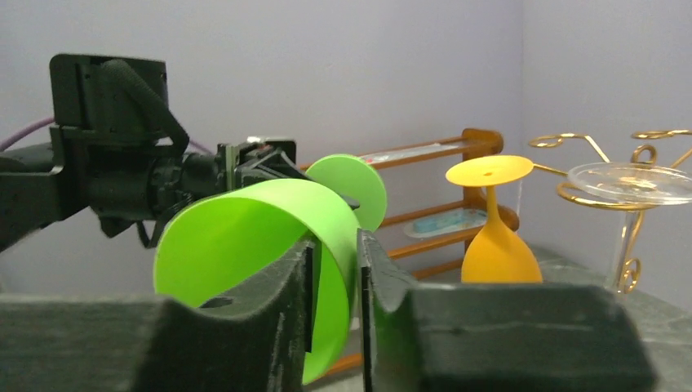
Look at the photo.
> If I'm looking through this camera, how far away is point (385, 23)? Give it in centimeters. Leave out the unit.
65.1
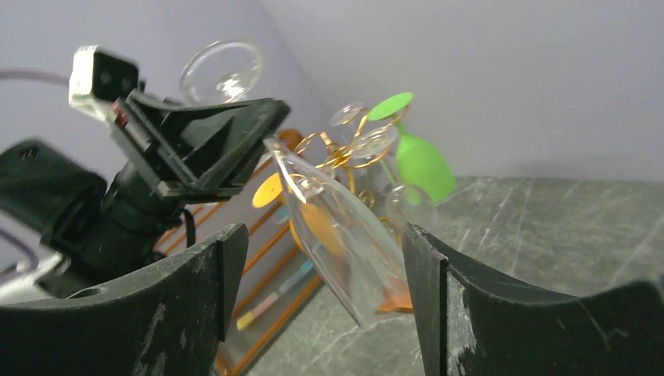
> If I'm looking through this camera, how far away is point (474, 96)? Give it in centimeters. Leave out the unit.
69.9
